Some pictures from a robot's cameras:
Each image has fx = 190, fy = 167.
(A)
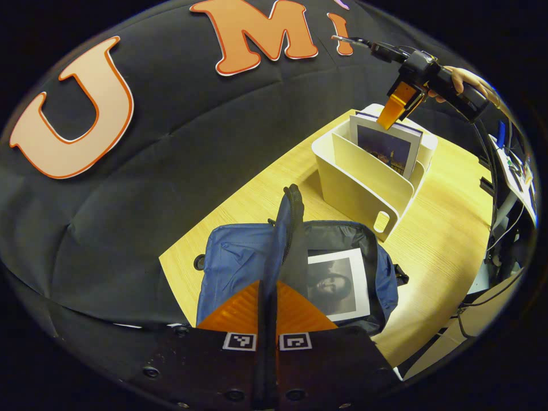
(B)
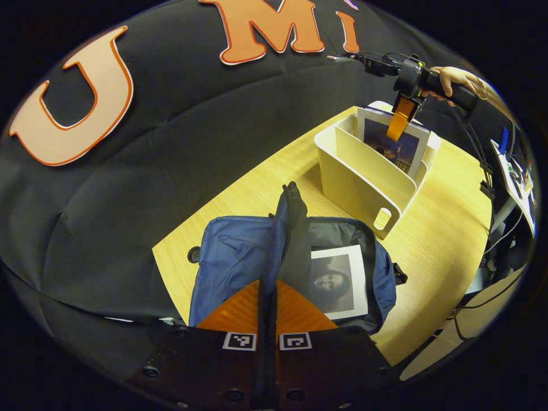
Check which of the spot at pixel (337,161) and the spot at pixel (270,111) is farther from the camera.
That would be the spot at pixel (270,111).
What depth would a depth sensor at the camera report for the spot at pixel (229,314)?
The depth is 0.086 metres.
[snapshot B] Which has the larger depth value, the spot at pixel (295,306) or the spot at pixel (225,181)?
Probably the spot at pixel (225,181).
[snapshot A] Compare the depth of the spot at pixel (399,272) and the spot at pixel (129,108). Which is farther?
The farther one is the spot at pixel (399,272).
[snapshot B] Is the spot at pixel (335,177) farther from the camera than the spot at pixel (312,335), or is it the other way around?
The spot at pixel (335,177) lies farther out.
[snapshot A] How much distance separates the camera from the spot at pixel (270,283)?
0.129 metres from the camera.
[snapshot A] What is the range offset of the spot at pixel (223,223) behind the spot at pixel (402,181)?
0.236 metres.
